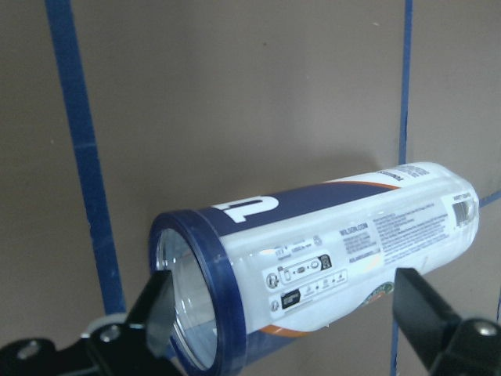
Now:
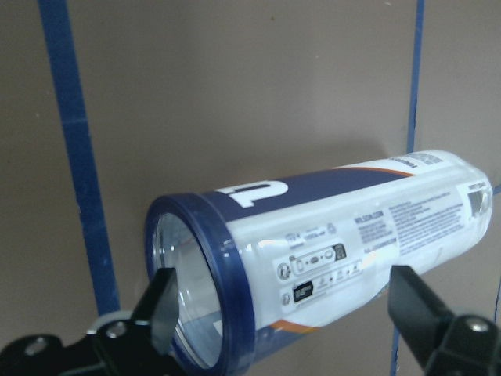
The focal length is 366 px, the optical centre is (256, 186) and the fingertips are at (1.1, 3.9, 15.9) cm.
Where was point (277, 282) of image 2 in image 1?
[266, 290]
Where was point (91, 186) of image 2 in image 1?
[100, 204]
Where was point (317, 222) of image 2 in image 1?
[304, 234]
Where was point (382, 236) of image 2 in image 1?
[366, 246]
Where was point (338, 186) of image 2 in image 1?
[326, 200]
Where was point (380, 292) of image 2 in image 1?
[367, 299]
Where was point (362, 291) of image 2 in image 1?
[349, 298]
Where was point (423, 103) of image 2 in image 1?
[414, 116]
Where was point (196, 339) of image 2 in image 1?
[196, 343]
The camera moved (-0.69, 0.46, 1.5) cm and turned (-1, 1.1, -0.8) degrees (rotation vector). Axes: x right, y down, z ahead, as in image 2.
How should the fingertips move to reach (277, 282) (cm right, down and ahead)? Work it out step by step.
Match in image 1: (266, 290)
Lens distortion: small
With the camera's turn undone = (266, 290) rotated by (1, -1.1, 0.8) degrees = (258, 283)
Parallax in x = 258 - 277 = -19 px
Pixels from centre = 258 - 256 = 2 px
Depth = (focal length * move right - pixels from centre * move ahead) / parallax = (366 * (-0.69) - 2 * 1.5) / (-19) = (-252.54 - 3) / (-19) = -255.54 / (-19) = 13.4 cm
Right of the camera = (x - centre x) * depth / focal length = (277 - 256) * 13.4 / 366 = 0.8 cm
Down from the camera = (y - centre y) * depth / focal length = (282 - 186) * 13.4 / 366 = 3.5 cm
Offset = (right, down, depth) - fingertips = (0.8, 3.5, 13.4) - (1.1, 3.9, 15.9) = (-0.3, -0.4, -2.5) cm
Between the fingers? yes
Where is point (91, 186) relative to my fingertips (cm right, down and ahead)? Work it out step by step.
Match in image 1: (100, 204)
Lens distortion: small
With the camera's turn undone = (100, 204) rotated by (1, -1.1, 0.8) degrees = (92, 195)
Parallax in y = 195 - 186 = 9 px, too small to triangulate
Depth ≈ 15.8 cm
Right of the camera = (x - centre x) * depth / focal length = (91 - 256) * 15.8 / 366 = -7.1 cm
Down from the camera = (y - centre y) * depth / focal length = (186 - 186) * 15.8 / 366 = 0.0 cm
Offset = (right, down, depth) - fingertips = (-7.1, 0.0, 15.8) - (1.1, 3.9, 15.9) = (-8.2, -3.9, -0.1) cm
Between the fingers? no
